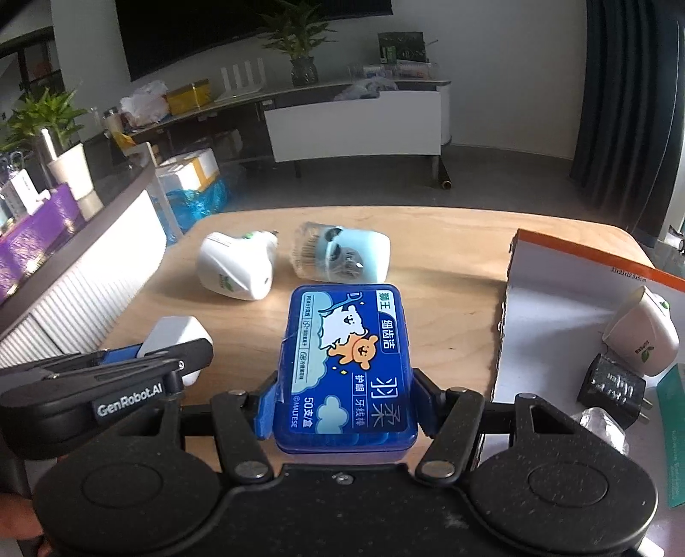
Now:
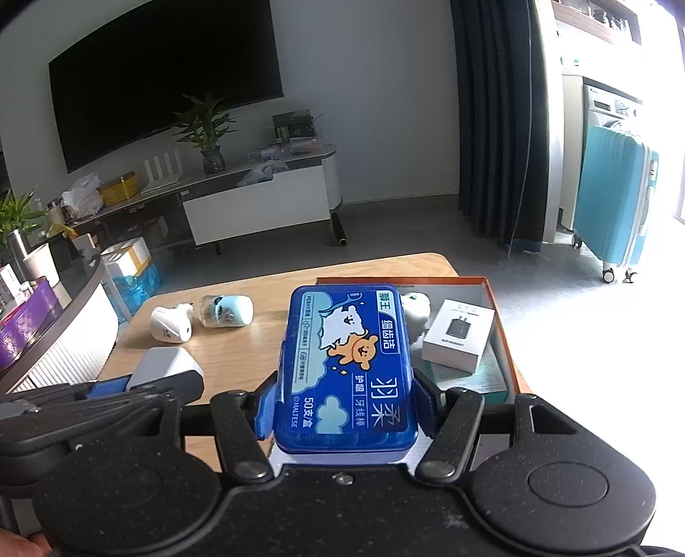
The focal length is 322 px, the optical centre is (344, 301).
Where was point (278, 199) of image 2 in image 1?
[382, 121]
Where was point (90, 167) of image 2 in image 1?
[157, 75]
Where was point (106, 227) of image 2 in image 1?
[169, 136]
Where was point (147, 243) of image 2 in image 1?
[216, 155]
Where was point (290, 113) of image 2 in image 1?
[400, 33]
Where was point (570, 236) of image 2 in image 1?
[678, 240]
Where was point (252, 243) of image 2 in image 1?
[339, 169]
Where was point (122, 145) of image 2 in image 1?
[196, 51]
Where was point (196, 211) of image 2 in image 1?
[279, 124]
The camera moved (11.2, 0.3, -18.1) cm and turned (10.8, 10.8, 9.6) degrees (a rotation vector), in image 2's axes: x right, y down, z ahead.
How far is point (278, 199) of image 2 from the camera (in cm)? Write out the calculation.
Match in image 1: (382, 121)
Lens distortion: too large to triangulate
Depth ~ 116.6 cm
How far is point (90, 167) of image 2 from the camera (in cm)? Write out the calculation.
Match in image 1: (157, 75)
Lens distortion: too large to triangulate
Depth ~ 127.2 cm
